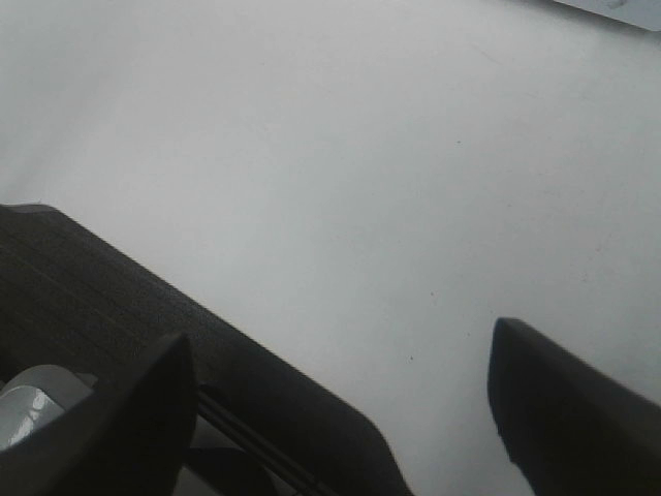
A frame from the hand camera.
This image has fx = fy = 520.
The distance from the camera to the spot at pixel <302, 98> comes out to 40.8 cm.
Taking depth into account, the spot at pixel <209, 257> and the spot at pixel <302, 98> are 14.4 cm apart.
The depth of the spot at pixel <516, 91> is 38.1 cm.
